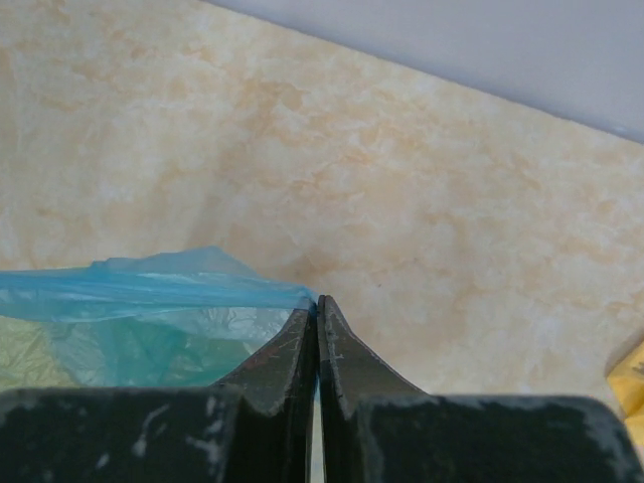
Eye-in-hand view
### Checking: how far is the spot at pixel column 504, row 279 from my camera right now (centimeters)? Roughly is fine. Say it as you would aloud.
forty-five centimetres

### Quick one: depth of the spot at pixel column 480, row 65 (centimeters)? Roughly is fine. Say it as you would aloud.
forty-five centimetres

### depth of the spot at pixel column 82, row 44
In centimeters, please. Roughly is fine. Say it as you would aloud.
fifty-four centimetres

### How far away from the viewer does the spot at pixel column 309, row 136 sit (centimeters)? Roughly is fine. Say it as you would aloud.
forty-nine centimetres

### How far is the spot at pixel column 382, row 192 from where the picture was taken (centimeters)? Roughly is fine. Say it as you would aloud.
forty-seven centimetres

